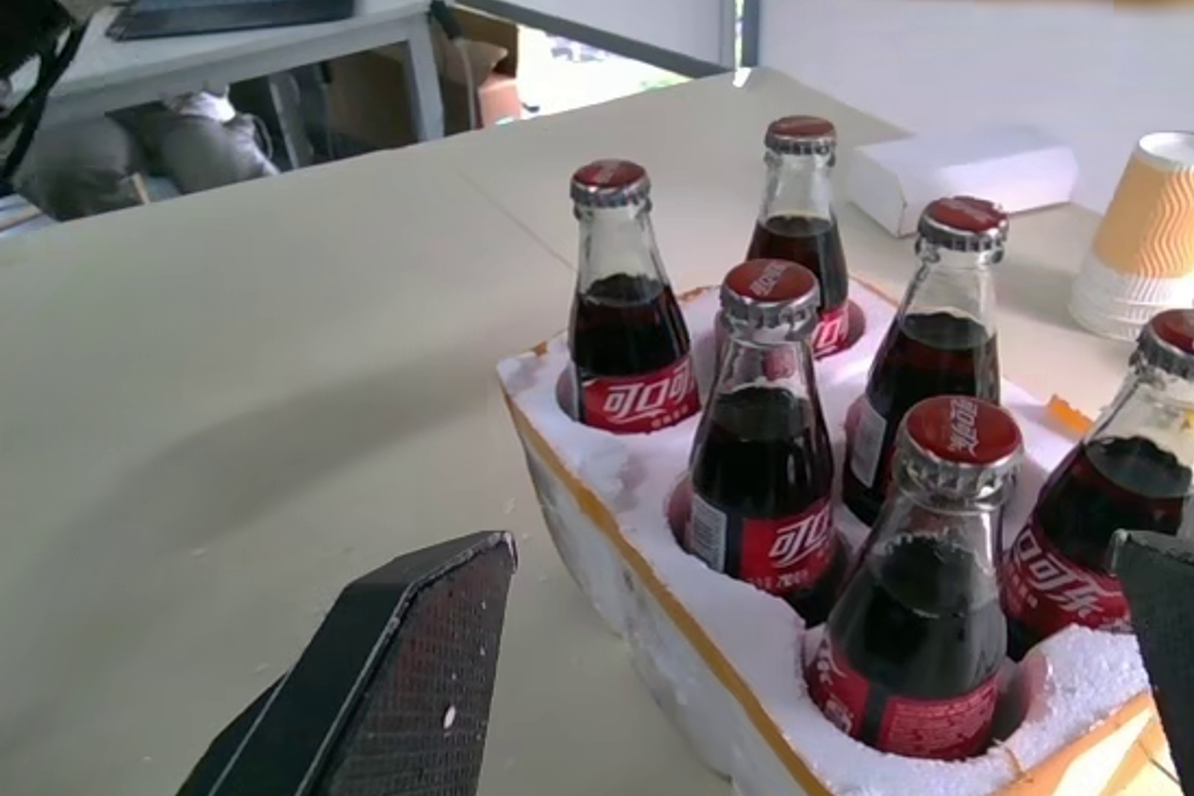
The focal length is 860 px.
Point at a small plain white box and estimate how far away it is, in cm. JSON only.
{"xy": [958, 175], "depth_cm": 62.4}
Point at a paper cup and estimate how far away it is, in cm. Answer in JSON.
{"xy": [1158, 235], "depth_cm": 50.6}
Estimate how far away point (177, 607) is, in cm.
39.5
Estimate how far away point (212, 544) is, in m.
0.425
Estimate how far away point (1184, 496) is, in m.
0.234
